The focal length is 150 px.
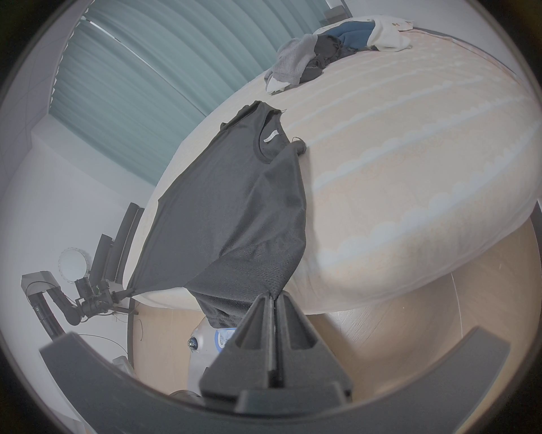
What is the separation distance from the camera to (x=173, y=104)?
1214 mm

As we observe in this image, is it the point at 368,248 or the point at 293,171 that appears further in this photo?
the point at 293,171

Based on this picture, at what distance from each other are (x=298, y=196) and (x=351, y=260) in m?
0.078

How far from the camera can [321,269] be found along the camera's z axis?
0.117 meters

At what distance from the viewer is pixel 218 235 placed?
0.202 metres

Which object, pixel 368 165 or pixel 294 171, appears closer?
pixel 368 165

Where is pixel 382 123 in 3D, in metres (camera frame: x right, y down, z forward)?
(0.137, -0.115, 0.133)

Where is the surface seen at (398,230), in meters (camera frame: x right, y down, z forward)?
(0.100, 0.010, 0.092)

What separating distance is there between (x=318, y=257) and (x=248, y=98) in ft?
2.420

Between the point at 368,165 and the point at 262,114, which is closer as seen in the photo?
the point at 368,165

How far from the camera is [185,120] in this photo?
140.7 centimetres

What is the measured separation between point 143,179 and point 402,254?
319.5 cm

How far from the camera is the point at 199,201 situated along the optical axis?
0.969ft

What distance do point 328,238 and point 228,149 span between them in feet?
1.022

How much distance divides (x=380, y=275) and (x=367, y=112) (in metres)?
0.205

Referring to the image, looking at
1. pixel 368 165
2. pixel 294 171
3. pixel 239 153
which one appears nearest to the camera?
pixel 368 165

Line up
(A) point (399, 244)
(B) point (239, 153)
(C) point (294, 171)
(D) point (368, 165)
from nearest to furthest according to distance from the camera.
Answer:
(A) point (399, 244)
(D) point (368, 165)
(C) point (294, 171)
(B) point (239, 153)

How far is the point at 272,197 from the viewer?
6.55 inches

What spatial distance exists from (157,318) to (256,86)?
201.3 centimetres

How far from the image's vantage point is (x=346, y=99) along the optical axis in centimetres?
18.9

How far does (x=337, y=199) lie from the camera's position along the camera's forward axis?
131 mm

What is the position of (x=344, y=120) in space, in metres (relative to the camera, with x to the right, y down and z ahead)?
(0.105, -0.137, 0.172)

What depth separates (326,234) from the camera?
12.4 cm
